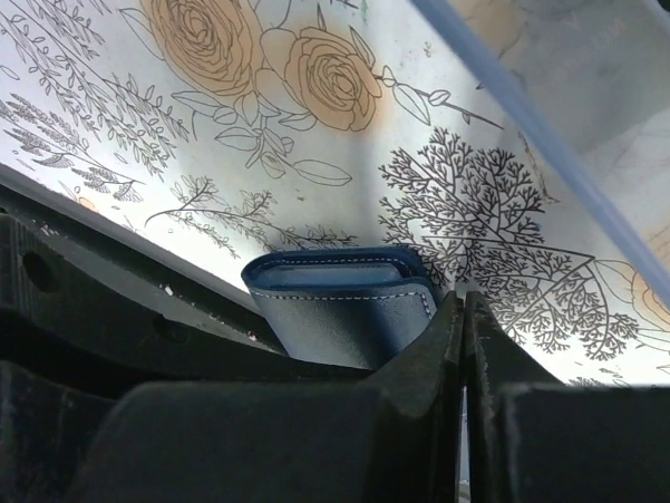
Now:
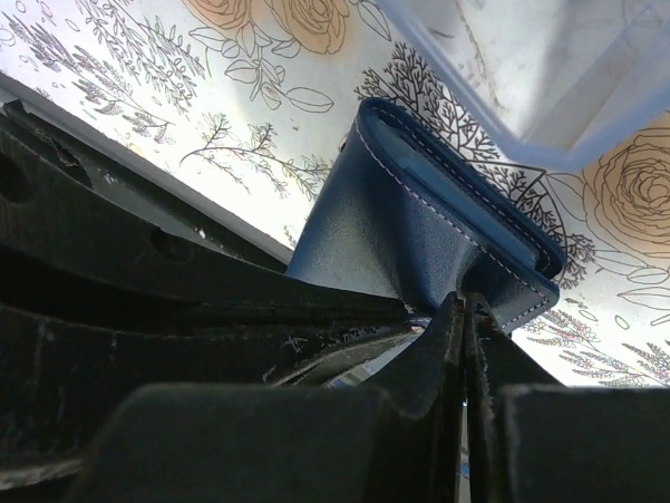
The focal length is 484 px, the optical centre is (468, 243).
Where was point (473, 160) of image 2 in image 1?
[513, 242]
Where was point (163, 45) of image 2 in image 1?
[135, 104]
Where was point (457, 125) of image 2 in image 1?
[499, 209]
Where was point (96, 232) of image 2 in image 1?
moved
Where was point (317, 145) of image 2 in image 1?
[326, 217]
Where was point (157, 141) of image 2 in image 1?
[117, 197]
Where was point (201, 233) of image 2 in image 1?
[167, 290]
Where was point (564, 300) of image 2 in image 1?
[598, 369]
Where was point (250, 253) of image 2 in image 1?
[229, 312]
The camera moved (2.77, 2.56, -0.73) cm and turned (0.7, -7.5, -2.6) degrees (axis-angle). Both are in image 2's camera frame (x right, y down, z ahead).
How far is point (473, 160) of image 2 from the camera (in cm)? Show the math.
In image 1: (513, 242)
Lens distortion: small
Without the rotation = (513, 242) rotated by (-0.7, 7.5, 2.6) degrees = (578, 252)
Shift in x = 578 - 473 = 105 px
Pixels from centre = 578 - 468 = 110 px
Depth = (focal length * move right - pixels from centre * move ahead) / shift = (484 * 2.77 - 110 * (-0.73)) / 105 = (1340.68 - (-80.3)) / 105 = 1420.98 / 105 = 13.5 cm
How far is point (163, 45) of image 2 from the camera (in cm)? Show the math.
In image 1: (135, 104)
Lens distortion: small
Without the rotation = (135, 104) rotated by (-0.7, 7.5, 2.6) degrees = (228, 108)
Shift in x = 228 - 163 = 65 px
Pixels from centre = 228 - 468 = -240 px
Depth = (focal length * move right - pixels from centre * move ahead) / shift = (484 * 2.77 - (-240) * (-0.73)) / 65 = (1340.68 - 175.2) / 65 = 1165.48 / 65 = 17.9 cm
